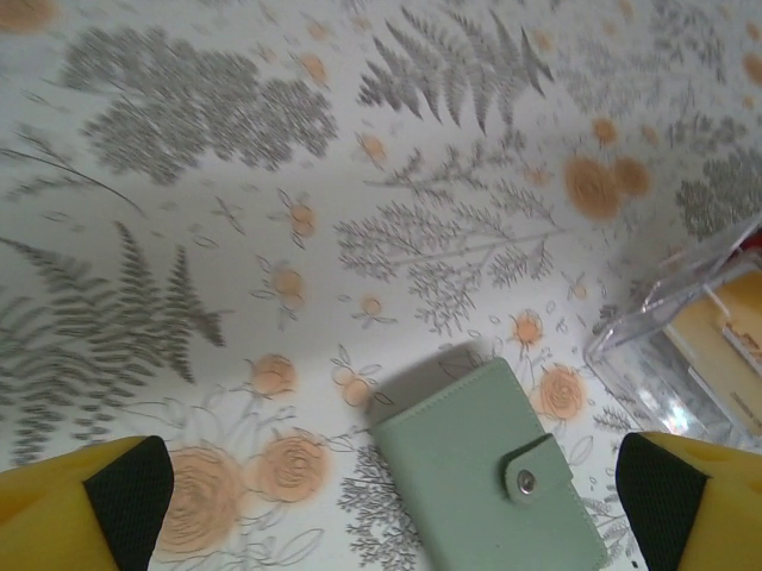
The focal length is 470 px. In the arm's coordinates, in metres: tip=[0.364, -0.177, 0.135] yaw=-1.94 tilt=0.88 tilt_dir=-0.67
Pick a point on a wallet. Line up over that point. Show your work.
Wallet: pixel (482, 481)
Spot straight below the gripper: (299, 463)
Offset right in the image ≈ 0.076 m
Offset up in the image ≈ -0.008 m
Image right, in the arm's axes = (cos(yaw), sin(yaw)) = (cos(-1.94), sin(-1.94)) = (-0.361, -0.933)
Image up, in the arm's axes = (-sin(yaw), cos(yaw)) = (0.933, -0.361)
Move = offset right × image right + offset up × image up = 0.076 × (-0.361, -0.933) + (-0.008) × (0.933, -0.361) = (-0.035, -0.068) m
New position = tip + move = (0.364, -0.177) + (-0.035, -0.068) = (0.329, -0.245) m
Length of the move = √((-0.035)² + (-0.068)²) = 0.076 m
Lined up before the move (within 0.02 m)? 0.076 ≥ 0.02, so no
